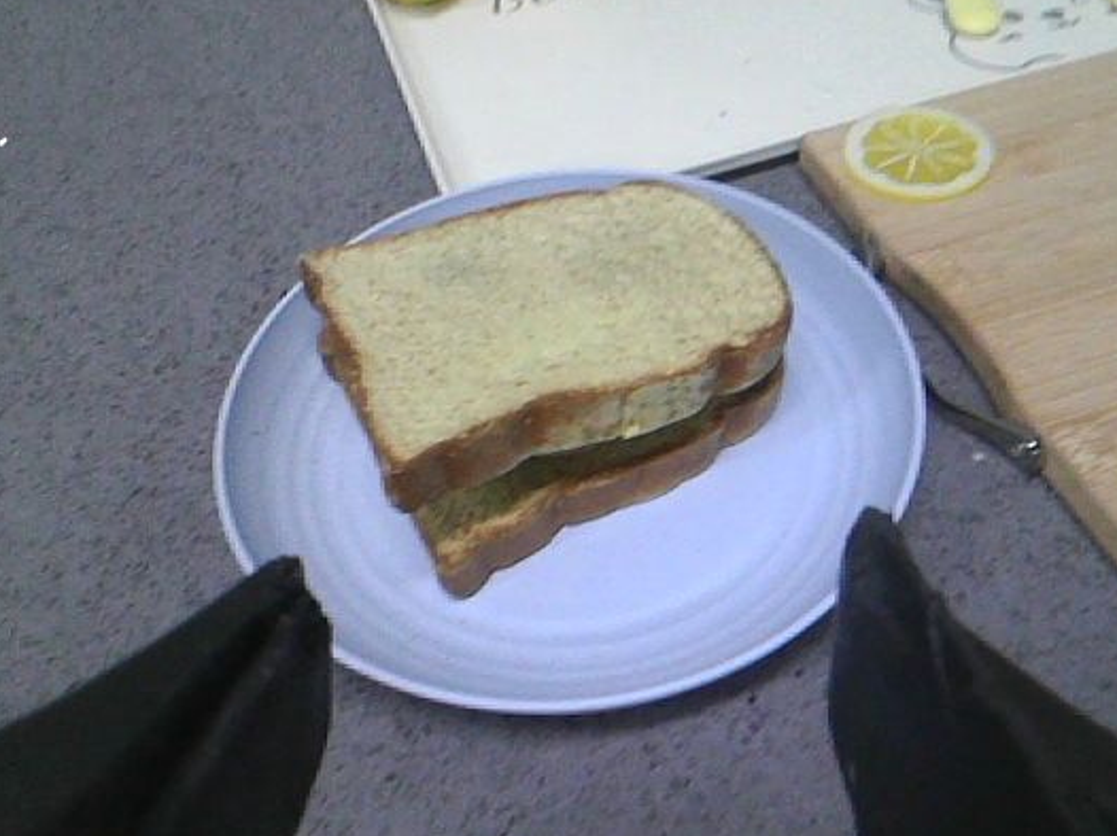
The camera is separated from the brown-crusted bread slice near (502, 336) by 309 mm.
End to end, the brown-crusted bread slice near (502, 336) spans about 141 mm.
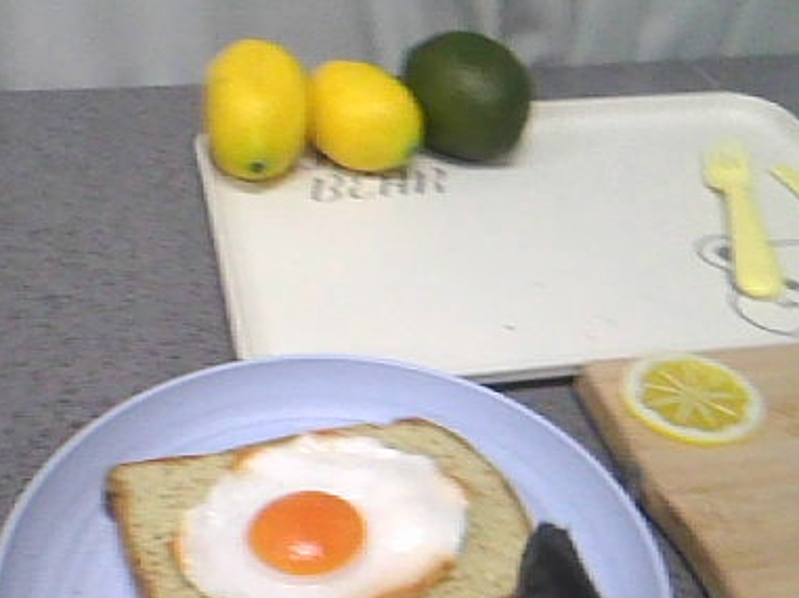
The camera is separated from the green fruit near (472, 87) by 585 mm.
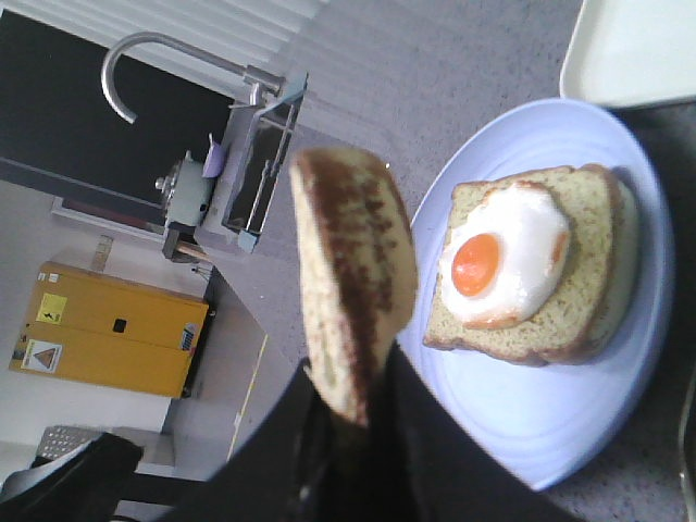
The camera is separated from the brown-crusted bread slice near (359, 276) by 93 mm.
